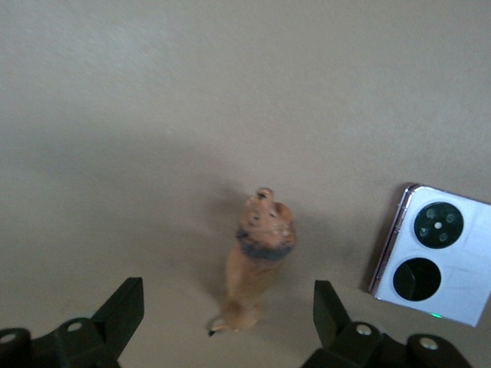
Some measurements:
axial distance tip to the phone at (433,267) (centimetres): 3.5
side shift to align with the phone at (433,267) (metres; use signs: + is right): +0.135
